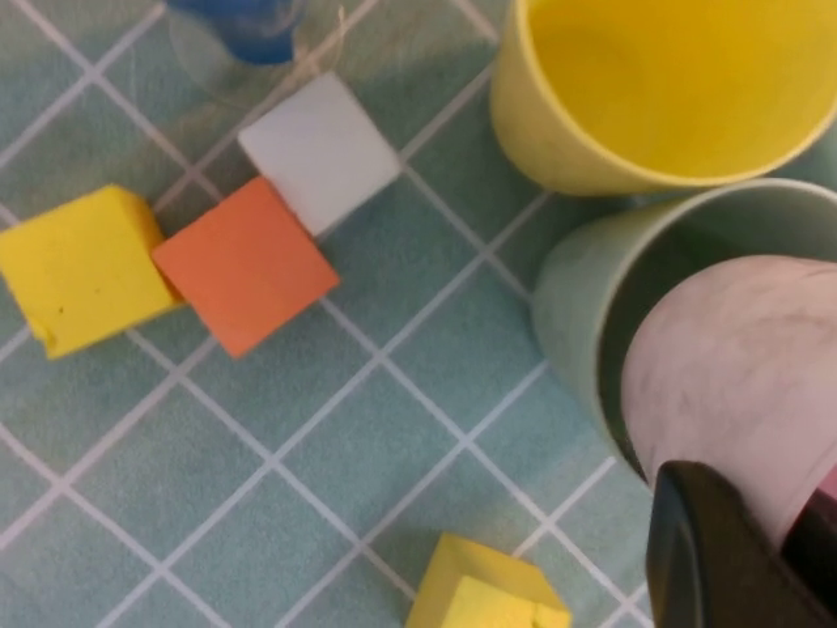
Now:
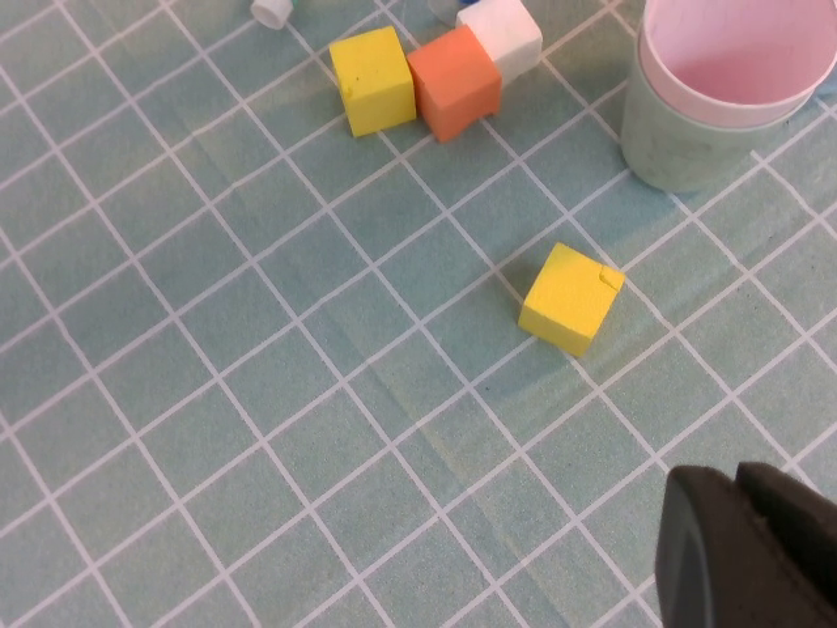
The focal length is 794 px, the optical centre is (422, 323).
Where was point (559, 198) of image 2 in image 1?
[450, 413]
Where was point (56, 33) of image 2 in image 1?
out of view
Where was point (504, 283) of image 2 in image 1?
[378, 565]
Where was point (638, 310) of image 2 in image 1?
[578, 580]
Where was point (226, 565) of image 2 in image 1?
out of view
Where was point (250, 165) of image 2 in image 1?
out of view
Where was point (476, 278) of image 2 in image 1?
[334, 563]
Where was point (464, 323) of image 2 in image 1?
out of view
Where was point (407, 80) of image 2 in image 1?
[161, 302]
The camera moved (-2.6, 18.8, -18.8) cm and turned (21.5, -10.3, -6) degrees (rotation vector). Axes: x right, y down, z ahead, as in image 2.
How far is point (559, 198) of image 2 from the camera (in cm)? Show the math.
Same point in image 1: (450, 413)
Lens distortion: small
Without the rotation = (450, 413) rotated by (-21.5, 10.3, 6) degrees = (581, 763)
Parallax in y = 763 - 198 = 565 px
Pixels from centre = 763 - 323 = 440 px
Depth = (focal length * move down - pixels from centre * move ahead) / parallax = (794 * 18.8 - 440 * (-18.8)) / 565 = (14927.2 - (-8272)) / 565 = 23199.2 / 565 = 41.1 cm
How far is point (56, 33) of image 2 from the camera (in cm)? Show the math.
Same point in image 1: out of view, so can't triangulate
Depth by eye: about 45.6 cm
